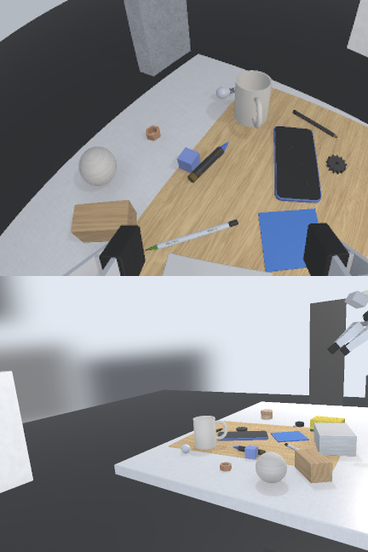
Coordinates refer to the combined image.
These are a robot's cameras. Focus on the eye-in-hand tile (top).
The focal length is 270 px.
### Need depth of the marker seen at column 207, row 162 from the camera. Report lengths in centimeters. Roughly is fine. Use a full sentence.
The marker seen at column 207, row 162 sits 44 cm from the camera.

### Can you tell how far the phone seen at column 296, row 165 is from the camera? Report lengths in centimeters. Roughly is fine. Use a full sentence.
Relative to the camera, the phone seen at column 296, row 165 sits at a depth of 43 cm.

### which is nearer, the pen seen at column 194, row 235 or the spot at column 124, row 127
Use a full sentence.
Weighing the pen seen at column 194, row 235 against the spot at column 124, row 127 for camera distance, the nearer is the pen seen at column 194, row 235.

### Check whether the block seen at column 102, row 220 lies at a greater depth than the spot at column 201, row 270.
yes

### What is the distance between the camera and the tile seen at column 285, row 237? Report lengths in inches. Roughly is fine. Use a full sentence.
The depth of the tile seen at column 285, row 237 is 14 in.

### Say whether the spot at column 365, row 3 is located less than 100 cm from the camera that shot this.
no

